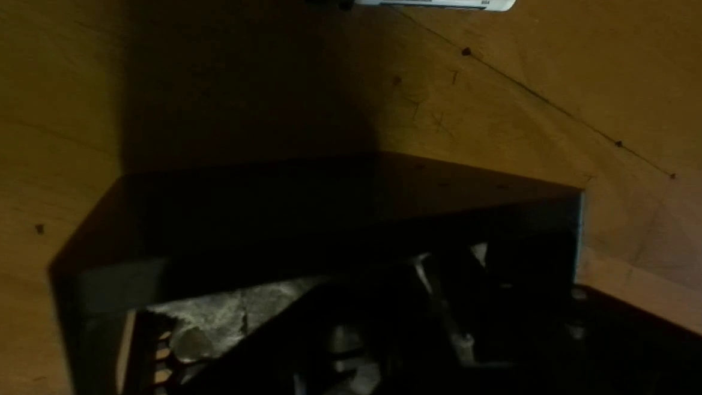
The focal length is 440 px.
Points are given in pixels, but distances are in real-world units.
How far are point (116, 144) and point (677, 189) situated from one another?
1.286 ft

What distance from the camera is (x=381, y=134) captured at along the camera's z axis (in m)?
0.25

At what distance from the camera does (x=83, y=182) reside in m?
0.20

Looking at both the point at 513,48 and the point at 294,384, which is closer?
the point at 294,384

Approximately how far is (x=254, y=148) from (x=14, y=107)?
3.94 inches

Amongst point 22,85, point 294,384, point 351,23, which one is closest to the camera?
point 294,384

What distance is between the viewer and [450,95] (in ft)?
0.84

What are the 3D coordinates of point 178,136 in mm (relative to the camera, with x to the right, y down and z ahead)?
(-82, -29, 208)

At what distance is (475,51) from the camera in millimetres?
258

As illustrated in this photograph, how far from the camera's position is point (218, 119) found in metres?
0.21

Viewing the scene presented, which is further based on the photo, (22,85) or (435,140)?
(435,140)

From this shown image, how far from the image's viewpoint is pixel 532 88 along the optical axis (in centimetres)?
27.8

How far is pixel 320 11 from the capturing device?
22.1 centimetres

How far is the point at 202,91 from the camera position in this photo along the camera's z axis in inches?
8.21

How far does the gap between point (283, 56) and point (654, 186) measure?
29.7cm

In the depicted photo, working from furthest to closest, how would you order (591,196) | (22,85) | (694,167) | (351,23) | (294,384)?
(694,167) → (591,196) → (351,23) → (22,85) → (294,384)

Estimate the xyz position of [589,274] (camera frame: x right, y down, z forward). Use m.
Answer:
(0.178, 0.057, 0.331)

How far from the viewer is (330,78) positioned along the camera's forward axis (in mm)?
230

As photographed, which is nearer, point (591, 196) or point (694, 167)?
point (591, 196)

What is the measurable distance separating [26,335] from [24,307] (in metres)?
0.01

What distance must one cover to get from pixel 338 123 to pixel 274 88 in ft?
0.13

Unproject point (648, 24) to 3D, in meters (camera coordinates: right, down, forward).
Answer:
(0.202, -0.118, 0.303)

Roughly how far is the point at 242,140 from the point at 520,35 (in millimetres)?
177
